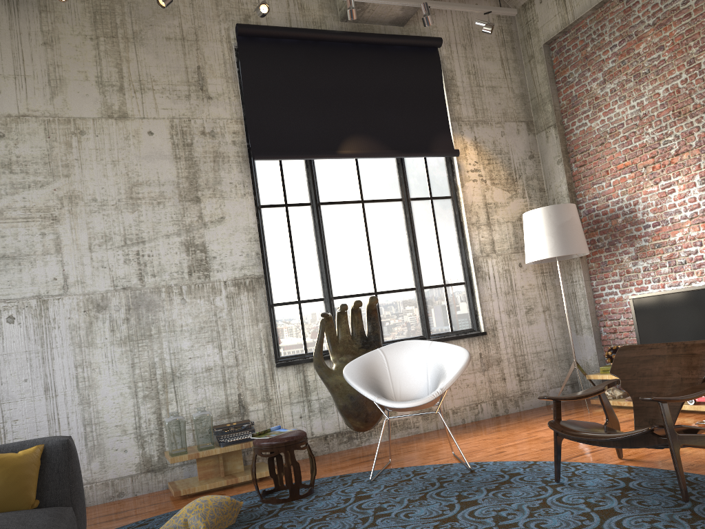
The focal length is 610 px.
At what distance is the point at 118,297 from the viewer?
562 centimetres

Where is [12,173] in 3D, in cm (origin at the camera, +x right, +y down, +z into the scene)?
(-302, -99, 543)

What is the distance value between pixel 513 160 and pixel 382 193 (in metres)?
1.85

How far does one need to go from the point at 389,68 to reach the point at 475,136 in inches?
52.1

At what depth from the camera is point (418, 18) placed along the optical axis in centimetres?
732

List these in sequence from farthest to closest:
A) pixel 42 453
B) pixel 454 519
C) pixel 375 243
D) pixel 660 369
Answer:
pixel 375 243 > pixel 660 369 > pixel 454 519 > pixel 42 453

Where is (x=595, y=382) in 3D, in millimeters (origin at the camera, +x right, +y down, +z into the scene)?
(2882, 1169, 7248)

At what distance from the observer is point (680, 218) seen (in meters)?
6.12

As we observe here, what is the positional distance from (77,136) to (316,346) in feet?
9.70

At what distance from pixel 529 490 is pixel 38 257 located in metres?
4.47

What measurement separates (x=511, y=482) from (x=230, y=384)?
2886 mm

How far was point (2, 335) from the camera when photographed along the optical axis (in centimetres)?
523

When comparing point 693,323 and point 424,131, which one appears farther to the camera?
point 424,131

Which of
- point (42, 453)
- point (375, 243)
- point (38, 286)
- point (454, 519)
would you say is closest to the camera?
point (42, 453)

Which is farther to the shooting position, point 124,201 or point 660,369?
point 124,201

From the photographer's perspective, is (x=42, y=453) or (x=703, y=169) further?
(x=703, y=169)

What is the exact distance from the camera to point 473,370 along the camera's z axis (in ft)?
22.8

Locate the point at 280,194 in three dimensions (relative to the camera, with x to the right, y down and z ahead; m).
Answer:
(-0.76, -0.95, 6.46)

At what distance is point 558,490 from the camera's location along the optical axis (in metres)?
3.82

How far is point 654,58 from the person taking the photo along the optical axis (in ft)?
20.4

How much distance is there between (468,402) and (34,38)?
5706 mm

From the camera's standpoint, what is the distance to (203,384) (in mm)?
5804

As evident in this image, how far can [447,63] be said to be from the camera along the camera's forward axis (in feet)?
24.2
